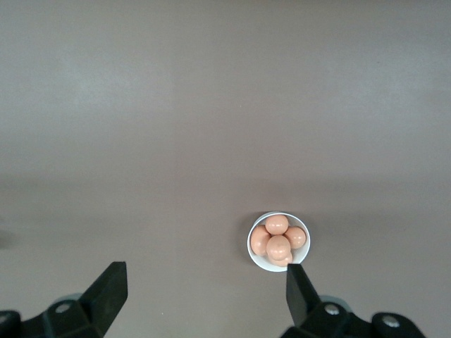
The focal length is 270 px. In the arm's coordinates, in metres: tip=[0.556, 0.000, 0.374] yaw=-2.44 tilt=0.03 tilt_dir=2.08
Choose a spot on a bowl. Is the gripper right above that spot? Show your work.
Bowl: at (299, 253)
Going straight down, the gripper lands at: (220, 172)
Gap right in the picture ≈ 0.148 m
Gap up in the picture ≈ -0.153 m
Picture right, in the arm's axes = (cos(yaw), sin(yaw)) = (cos(-2.44), sin(-2.44)) = (-0.764, -0.645)
Picture up, in the arm's axes = (-sin(yaw), cos(yaw)) = (0.645, -0.764)
Move = gap right * picture right + gap up * picture up = 0.148 * (-0.764, -0.645) + (-0.153) * (0.645, -0.764) = (-0.212, 0.021) m
Goal = tip + move = (0.556, 0.000) + (-0.212, 0.021) = (0.344, 0.021) m
Length of the move = sqrt((-0.212)^2 + 0.021^2) = 0.213 m
Lined up (within 0.02 m)? 0.213 >= 0.02, so no
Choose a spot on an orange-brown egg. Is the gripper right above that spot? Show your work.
Orange-brown egg: at (294, 234)
Going straight down, the gripper lands at: (220, 172)
Gap right in the picture ≈ 0.136 m
Gap up in the picture ≈ -0.111 m
Picture right, in the arm's axes = (cos(yaw), sin(yaw)) = (cos(-2.44), sin(-2.44)) = (-0.764, -0.645)
Picture up, in the arm's axes = (-sin(yaw), cos(yaw)) = (0.645, -0.764)
Move = gap right * picture right + gap up * picture up = 0.136 * (-0.764, -0.645) + (-0.111) * (0.645, -0.764) = (-0.175, -0.003) m
Goal = tip + move = (0.556, 0.000) + (-0.175, -0.003) = (0.381, -0.003) m
Length of the move = sqrt((-0.175)^2 + (-0.003)^2) = 0.175 m
Lined up (within 0.02 m)? 0.175 >= 0.02, so no
